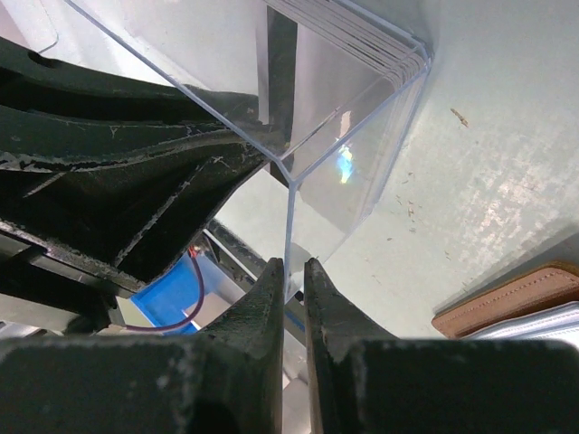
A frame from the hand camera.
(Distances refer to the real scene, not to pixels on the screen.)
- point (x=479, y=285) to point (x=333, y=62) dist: 11.3 cm
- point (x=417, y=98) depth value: 12.3 cm
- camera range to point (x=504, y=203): 12.8 cm
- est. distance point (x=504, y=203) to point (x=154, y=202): 11.9 cm
